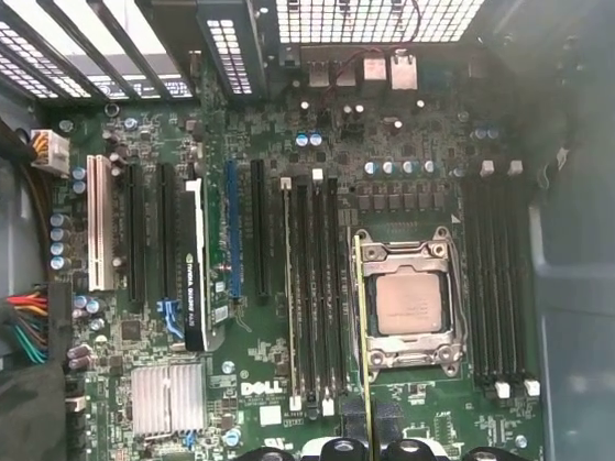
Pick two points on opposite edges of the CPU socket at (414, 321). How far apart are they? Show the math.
Actual size ≈ 8.3 cm
Edge pixels: (407, 242), (418, 365)
Size in the image = √((418 - 407)² + (365 - 242)²) = 123 px
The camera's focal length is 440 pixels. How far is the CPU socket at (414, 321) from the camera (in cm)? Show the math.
Depth = focal length · actual size / size in the image = 440 · 8.3 / 123 = 29.7 cm
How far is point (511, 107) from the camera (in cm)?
31.2
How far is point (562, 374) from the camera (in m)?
0.278
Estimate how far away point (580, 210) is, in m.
0.257
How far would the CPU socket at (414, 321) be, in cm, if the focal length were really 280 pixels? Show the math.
Depth = focal length · actual size / size in the image = 280 · 8.3 / 123 = 18.9 cm
